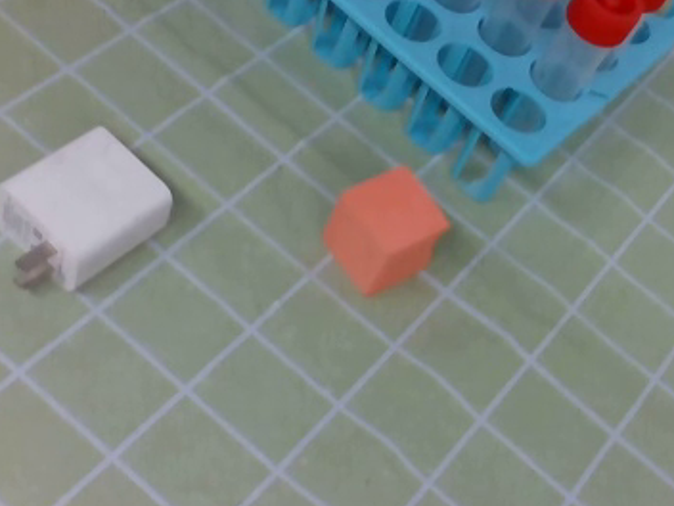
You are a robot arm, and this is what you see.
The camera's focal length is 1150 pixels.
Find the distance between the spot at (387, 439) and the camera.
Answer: ~44.9 centimeters
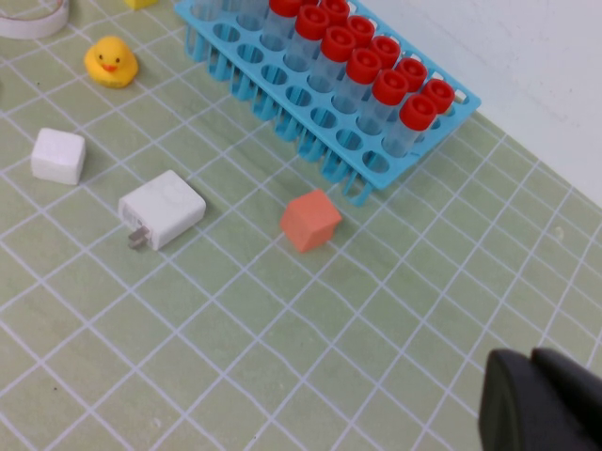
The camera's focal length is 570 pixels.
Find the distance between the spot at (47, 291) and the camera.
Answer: ~39.8 centimeters
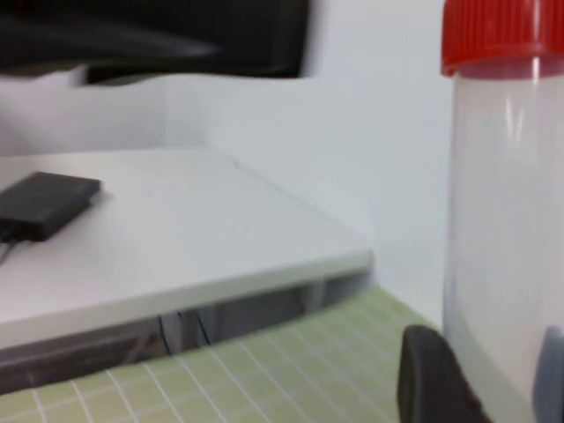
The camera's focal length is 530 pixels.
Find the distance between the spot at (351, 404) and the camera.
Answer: ~56.6 centimeters
